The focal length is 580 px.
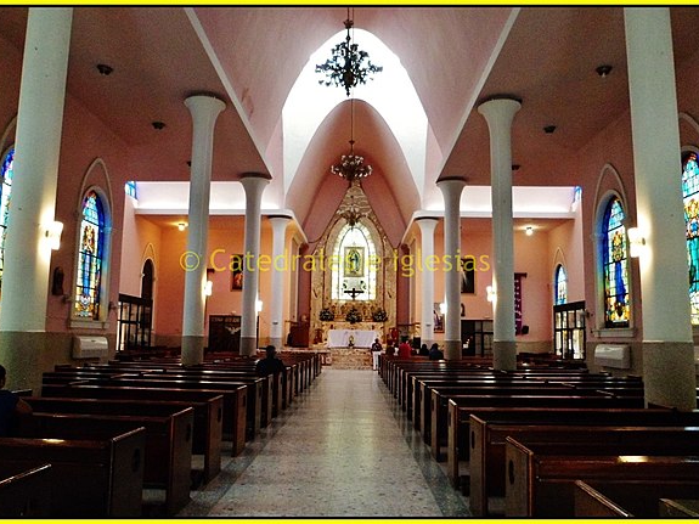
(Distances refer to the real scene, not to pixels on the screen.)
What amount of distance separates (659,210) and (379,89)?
1619 centimetres

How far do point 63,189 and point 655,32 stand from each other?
361 inches

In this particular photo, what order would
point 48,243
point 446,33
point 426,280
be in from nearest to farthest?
point 48,243 < point 446,33 < point 426,280

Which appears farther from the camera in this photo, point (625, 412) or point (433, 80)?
point (433, 80)

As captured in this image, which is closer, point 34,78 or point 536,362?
point 34,78

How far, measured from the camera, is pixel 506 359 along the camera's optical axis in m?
9.63

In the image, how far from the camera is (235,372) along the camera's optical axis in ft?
27.1

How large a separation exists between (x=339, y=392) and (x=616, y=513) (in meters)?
10.3

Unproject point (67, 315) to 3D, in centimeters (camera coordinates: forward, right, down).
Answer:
(1027, -509, 97)

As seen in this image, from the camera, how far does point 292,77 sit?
1343 centimetres

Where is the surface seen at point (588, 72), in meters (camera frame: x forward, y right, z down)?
(8.68, 3.56, -2.83)

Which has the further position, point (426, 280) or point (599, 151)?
point (426, 280)

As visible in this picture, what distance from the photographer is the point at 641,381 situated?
7818 millimetres

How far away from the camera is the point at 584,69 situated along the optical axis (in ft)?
28.2

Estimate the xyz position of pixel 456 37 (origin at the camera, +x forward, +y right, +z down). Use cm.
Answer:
(984, 182, -382)

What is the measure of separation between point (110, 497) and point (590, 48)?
7.90 metres

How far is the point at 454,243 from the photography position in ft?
46.6

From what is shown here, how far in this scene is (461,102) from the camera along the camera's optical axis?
36.3 ft

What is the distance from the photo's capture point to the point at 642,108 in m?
5.37

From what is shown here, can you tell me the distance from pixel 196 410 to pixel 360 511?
180cm

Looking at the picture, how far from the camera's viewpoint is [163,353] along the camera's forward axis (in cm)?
1767

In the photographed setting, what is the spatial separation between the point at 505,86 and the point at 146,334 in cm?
1589

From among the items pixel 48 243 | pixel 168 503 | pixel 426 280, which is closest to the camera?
pixel 168 503
